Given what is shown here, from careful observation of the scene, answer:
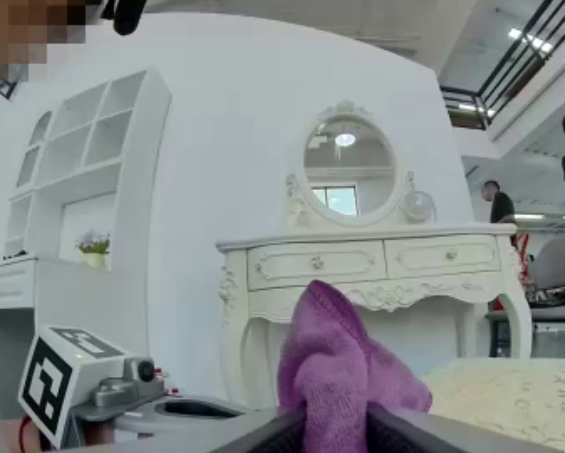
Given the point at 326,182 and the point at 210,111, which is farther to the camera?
the point at 210,111

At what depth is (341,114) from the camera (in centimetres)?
131.1

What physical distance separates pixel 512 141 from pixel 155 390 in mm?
4120

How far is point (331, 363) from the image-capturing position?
0.096 meters

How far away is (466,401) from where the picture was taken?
17.3cm

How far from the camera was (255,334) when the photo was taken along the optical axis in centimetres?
97.7

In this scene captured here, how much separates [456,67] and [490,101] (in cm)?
83.2

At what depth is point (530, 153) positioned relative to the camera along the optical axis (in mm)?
2764

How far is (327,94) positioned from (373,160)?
19.40 inches

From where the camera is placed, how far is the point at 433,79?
1451 millimetres

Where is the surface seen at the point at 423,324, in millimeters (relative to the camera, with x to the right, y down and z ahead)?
(644, 441, 982)

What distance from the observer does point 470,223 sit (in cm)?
66.2

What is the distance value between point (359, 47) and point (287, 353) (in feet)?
6.611

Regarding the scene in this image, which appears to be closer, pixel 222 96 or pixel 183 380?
pixel 183 380

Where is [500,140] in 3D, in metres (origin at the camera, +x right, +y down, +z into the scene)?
(2.944, -1.398, 2.764)

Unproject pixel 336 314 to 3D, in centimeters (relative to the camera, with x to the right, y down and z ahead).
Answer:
(2.5, 4.3, 11.5)

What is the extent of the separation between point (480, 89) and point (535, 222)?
2.767m

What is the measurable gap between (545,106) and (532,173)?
5.765ft

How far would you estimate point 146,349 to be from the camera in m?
1.111

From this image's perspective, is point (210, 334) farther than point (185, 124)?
No

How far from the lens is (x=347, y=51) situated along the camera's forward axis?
1560 millimetres
